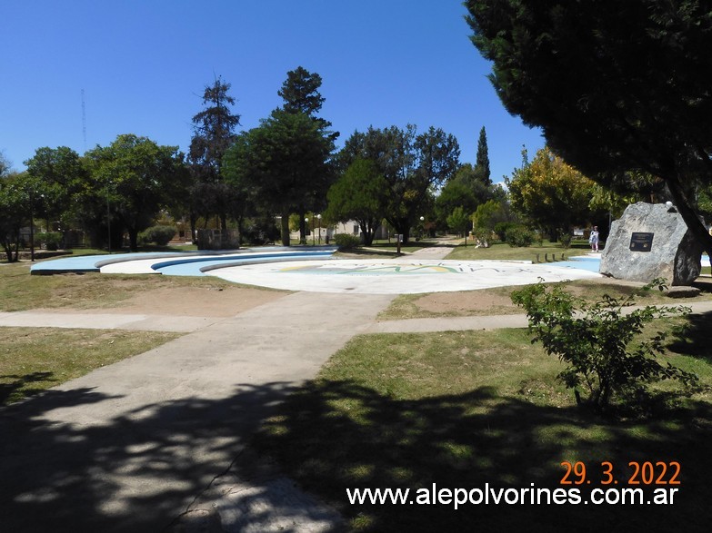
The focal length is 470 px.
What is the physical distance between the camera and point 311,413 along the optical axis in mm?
4320

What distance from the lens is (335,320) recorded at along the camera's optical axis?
9055 mm

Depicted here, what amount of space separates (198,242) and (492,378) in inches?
1394

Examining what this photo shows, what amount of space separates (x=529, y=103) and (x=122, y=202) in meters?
35.5

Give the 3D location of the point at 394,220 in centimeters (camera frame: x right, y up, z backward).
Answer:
(428, 519, -5247)

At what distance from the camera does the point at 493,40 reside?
5.30m

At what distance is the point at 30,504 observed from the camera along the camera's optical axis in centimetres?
285

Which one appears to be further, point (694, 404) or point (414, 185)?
point (414, 185)

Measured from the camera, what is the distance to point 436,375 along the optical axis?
221 inches

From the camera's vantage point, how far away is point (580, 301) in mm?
4906

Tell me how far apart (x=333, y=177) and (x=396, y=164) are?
47.0 ft

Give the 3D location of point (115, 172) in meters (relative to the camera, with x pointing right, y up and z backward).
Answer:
(-18.14, 7.08, -35.41)

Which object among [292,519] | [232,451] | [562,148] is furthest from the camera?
[562,148]

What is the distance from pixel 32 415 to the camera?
14.3 feet

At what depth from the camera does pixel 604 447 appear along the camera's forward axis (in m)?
3.56

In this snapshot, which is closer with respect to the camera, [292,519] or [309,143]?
[292,519]

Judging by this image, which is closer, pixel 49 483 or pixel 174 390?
pixel 49 483

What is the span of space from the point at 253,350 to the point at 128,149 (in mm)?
37056

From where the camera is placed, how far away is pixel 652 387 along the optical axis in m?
5.10

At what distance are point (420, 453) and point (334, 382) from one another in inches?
75.4

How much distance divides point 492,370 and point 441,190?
67.4 metres

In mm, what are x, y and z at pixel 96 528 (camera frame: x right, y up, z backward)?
(-1452, -1467, -2625)

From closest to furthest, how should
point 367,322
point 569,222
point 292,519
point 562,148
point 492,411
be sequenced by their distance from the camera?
point 292,519 → point 492,411 → point 562,148 → point 367,322 → point 569,222
